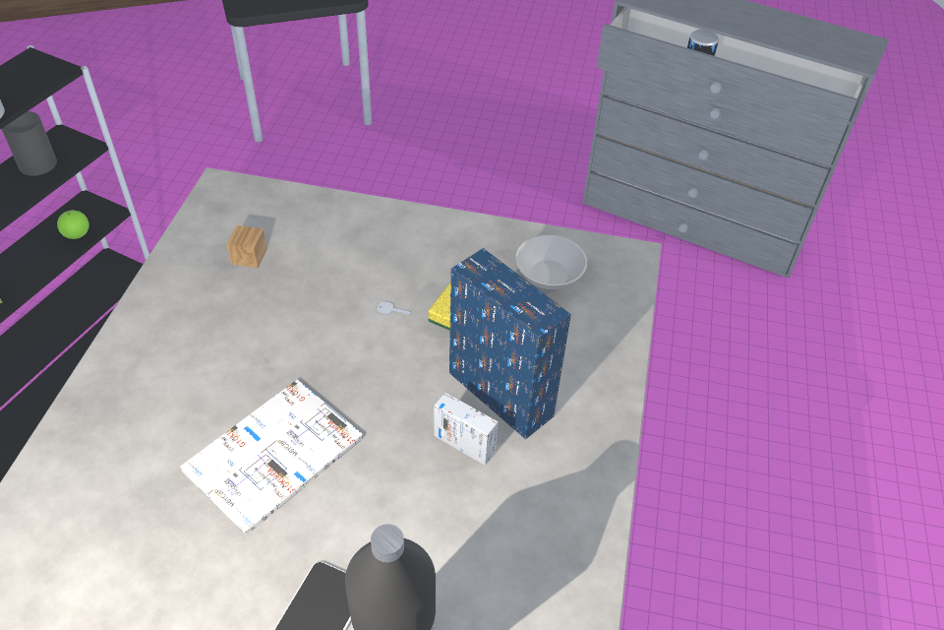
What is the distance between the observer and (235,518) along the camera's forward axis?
1156mm

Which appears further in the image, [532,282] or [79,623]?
[532,282]

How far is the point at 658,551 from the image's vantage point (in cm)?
208.4

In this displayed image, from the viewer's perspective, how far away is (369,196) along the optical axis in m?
1.597

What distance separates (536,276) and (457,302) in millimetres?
298

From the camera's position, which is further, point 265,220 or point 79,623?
point 265,220

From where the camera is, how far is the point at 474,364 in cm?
126.2

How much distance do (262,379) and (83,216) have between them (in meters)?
1.044

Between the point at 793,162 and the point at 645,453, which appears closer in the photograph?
the point at 645,453

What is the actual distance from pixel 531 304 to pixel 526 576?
1.118ft

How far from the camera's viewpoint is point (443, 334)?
138.8cm

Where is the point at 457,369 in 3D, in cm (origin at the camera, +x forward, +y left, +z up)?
(130.9, 2.1, -8.0)

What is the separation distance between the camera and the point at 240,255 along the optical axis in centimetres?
145.5

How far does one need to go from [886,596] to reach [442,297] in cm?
134.0

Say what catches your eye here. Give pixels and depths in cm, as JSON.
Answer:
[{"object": "cube", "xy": [247, 246], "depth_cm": 143.8}, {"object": "bowl", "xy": [551, 261], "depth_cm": 149.6}]

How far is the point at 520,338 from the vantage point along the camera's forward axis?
1130 millimetres

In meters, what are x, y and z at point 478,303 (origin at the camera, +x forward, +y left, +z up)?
(1.166, -0.008, 0.015)

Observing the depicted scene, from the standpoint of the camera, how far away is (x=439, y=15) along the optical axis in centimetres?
363.4
